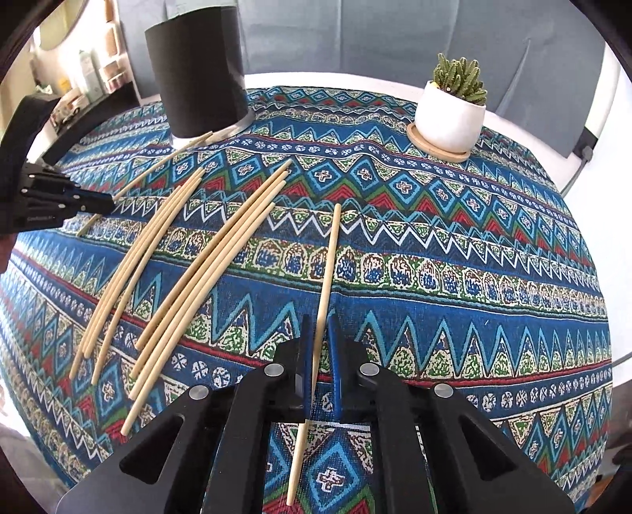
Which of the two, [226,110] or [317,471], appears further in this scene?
[226,110]

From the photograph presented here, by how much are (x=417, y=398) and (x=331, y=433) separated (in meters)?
0.058

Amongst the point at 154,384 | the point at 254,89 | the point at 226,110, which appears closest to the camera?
the point at 154,384

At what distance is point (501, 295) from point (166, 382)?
0.230 metres

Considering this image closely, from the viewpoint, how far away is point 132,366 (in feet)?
0.365

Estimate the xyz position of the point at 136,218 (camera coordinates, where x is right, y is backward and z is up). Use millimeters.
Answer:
(-166, -177, 42)

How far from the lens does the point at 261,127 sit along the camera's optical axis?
0.245 meters

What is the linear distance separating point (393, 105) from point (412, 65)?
16.2 cm

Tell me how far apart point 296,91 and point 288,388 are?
1.303 feet

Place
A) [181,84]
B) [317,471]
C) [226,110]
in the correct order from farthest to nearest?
1. [226,110]
2. [181,84]
3. [317,471]

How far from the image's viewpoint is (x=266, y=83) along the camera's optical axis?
0.406 m

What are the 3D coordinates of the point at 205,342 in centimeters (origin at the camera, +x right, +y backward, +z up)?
(-6.3, -12.4, -4.5)

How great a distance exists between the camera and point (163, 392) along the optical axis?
10.7 centimetres

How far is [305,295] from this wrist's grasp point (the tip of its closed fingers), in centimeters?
2.2

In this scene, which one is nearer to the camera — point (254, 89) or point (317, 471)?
point (317, 471)

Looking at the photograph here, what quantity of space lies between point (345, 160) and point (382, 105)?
0.155 meters

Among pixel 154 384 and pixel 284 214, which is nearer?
pixel 154 384

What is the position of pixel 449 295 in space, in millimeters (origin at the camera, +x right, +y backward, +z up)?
(87, -141, -21)

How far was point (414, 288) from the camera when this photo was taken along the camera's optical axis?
14.4cm

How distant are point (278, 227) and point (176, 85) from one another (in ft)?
0.658

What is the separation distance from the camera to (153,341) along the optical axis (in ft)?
0.395

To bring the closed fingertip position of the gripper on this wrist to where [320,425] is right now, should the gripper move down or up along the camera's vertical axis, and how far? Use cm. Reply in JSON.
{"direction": "down", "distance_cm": 4.4}

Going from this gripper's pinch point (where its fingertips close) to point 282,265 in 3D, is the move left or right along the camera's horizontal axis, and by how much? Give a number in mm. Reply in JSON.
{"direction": "left", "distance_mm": 22}

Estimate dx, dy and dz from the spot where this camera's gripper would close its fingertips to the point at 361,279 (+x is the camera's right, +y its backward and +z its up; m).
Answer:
(0.027, -0.018, 0.027)

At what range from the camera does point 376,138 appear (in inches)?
8.91

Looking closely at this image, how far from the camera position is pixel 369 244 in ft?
0.528

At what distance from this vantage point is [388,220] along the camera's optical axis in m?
0.173
